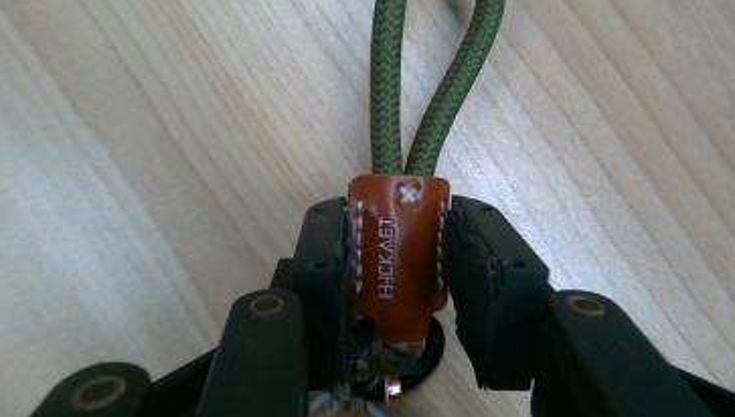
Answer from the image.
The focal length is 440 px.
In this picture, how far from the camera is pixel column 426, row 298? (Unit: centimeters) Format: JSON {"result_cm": 8.6}
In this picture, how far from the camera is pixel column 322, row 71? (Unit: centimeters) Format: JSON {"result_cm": 12.4}
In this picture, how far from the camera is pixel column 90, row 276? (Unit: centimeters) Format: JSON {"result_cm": 12.2}
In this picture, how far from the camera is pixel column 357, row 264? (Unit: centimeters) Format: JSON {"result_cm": 8.5}
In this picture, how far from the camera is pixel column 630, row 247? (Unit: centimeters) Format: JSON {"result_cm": 12.4}
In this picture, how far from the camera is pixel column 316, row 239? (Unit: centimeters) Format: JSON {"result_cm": 7.9}
